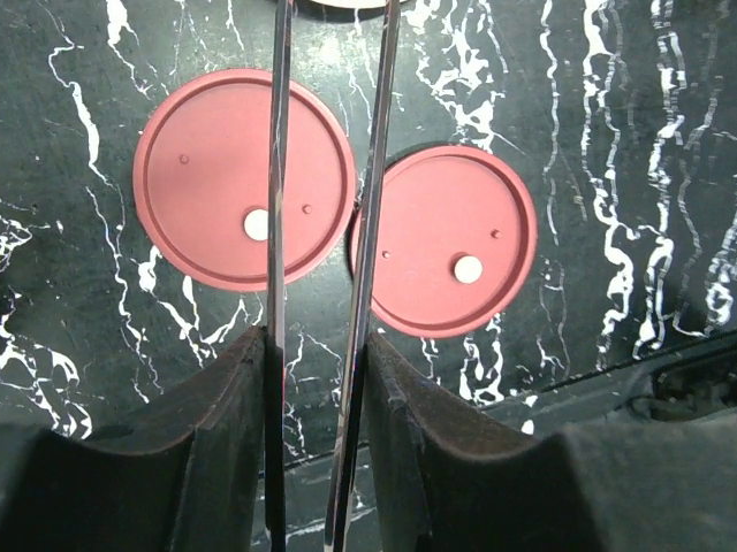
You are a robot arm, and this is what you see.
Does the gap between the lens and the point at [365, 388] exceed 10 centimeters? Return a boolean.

true

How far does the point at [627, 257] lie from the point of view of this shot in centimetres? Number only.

44.1

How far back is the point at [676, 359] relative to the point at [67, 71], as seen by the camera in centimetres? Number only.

21.1

